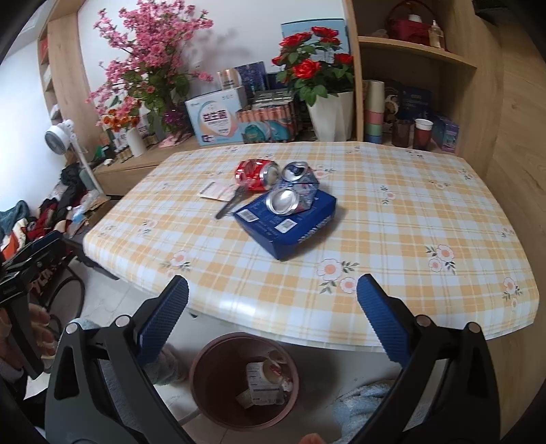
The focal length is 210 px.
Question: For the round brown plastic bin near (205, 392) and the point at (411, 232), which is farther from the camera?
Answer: Of the round brown plastic bin near (205, 392) and the point at (411, 232), the one with the larger depth is the round brown plastic bin near (205, 392).

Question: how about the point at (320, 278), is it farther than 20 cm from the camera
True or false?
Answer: True.

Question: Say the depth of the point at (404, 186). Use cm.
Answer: The point at (404, 186) lies at roughly 42.4 cm from the camera.

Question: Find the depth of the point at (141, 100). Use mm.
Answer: The distance between the lens and the point at (141, 100) is 944 mm.

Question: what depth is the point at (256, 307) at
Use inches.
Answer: The point at (256, 307) is at a depth of 11.0 in.

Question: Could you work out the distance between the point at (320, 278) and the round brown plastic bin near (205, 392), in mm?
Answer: The distance separating the point at (320, 278) and the round brown plastic bin near (205, 392) is roughly 442 mm.

